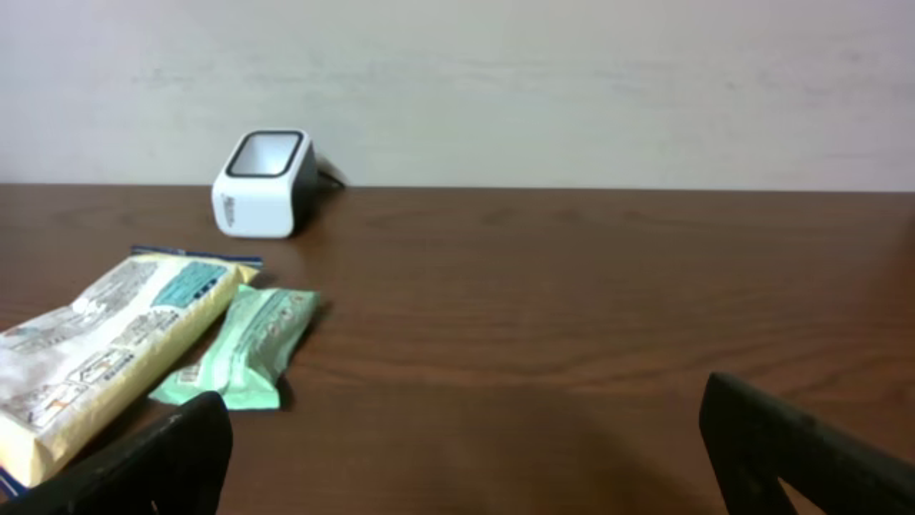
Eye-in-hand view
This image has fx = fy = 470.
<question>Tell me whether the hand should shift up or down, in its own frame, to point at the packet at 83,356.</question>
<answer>down</answer>
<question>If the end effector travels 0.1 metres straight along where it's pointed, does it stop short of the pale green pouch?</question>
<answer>Yep</answer>
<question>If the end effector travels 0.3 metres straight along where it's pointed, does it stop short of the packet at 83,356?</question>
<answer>Nope</answer>
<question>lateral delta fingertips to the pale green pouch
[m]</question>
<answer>left: 0.130</answer>
